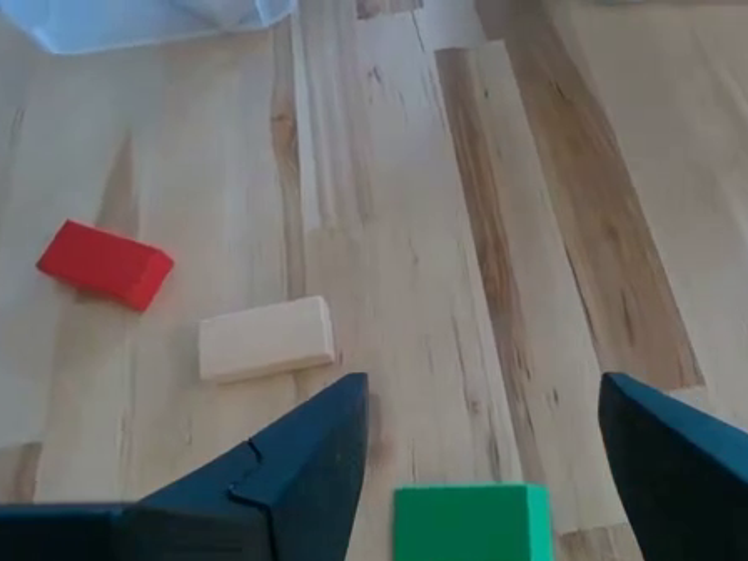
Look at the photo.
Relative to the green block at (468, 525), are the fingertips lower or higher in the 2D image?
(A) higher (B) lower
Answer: (A) higher
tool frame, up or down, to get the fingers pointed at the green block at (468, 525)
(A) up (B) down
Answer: (B) down
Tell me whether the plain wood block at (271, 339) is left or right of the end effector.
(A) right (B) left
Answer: (B) left
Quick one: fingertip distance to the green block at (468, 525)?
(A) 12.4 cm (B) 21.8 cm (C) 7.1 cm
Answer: (A) 12.4 cm
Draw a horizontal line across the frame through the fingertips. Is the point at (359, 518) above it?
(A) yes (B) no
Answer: (B) no
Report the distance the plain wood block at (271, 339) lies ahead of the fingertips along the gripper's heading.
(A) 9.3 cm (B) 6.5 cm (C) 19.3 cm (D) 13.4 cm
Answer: (D) 13.4 cm
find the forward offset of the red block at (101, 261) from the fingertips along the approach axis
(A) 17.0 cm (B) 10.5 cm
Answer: (A) 17.0 cm
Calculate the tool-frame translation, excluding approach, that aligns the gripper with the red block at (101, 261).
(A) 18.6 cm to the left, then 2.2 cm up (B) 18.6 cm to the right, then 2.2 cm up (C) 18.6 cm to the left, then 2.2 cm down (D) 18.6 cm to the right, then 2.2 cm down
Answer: (C) 18.6 cm to the left, then 2.2 cm down
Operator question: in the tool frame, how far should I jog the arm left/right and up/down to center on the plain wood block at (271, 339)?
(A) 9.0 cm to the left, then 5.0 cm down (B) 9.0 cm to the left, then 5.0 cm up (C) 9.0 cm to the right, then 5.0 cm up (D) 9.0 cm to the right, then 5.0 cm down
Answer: (A) 9.0 cm to the left, then 5.0 cm down
